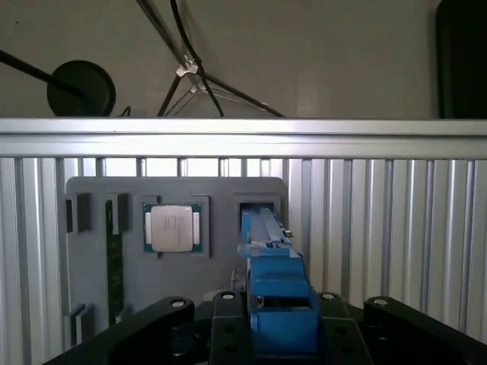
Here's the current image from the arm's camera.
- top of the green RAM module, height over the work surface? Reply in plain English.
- Measured up from the work surface, the highest point of the green RAM module is at 1.0 inches.
